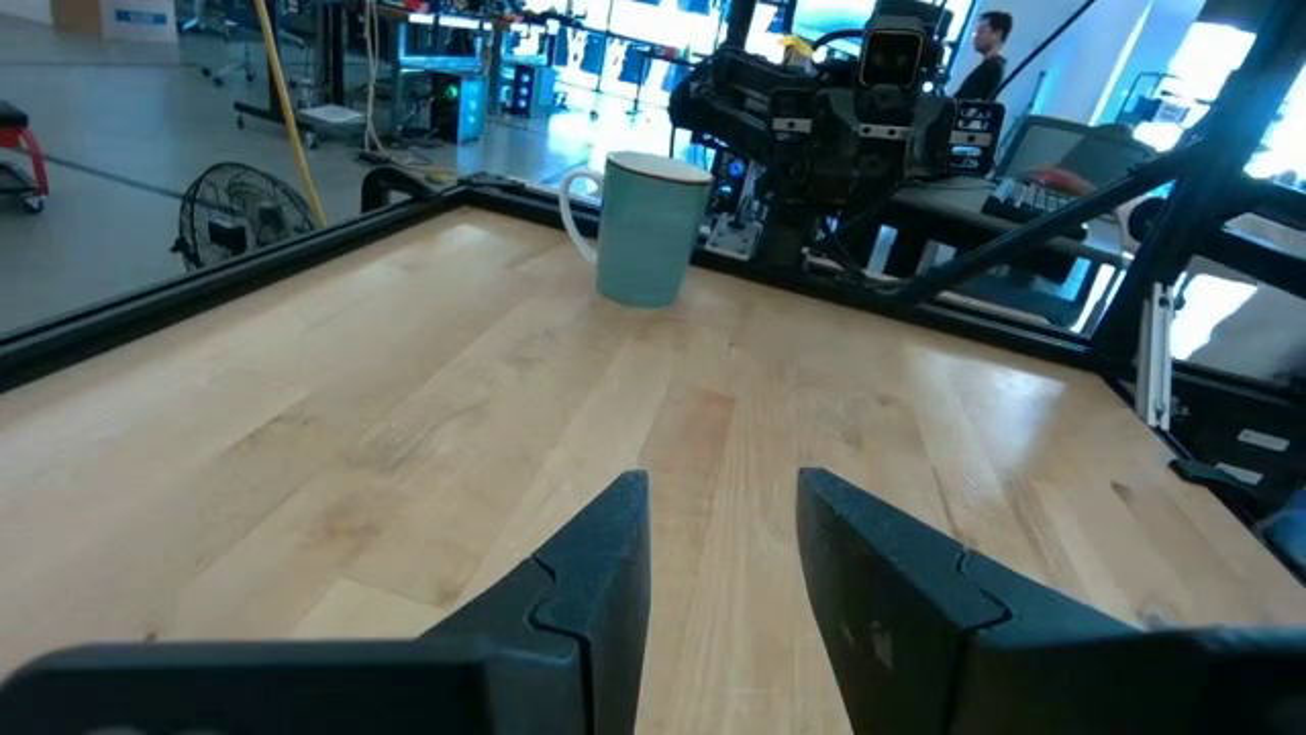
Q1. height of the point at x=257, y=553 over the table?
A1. 0.0 inches

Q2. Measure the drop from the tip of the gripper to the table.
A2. 6.1 inches

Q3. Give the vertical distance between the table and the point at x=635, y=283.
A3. 0.8 inches

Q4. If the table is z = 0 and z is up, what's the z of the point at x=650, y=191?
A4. 4.0 inches

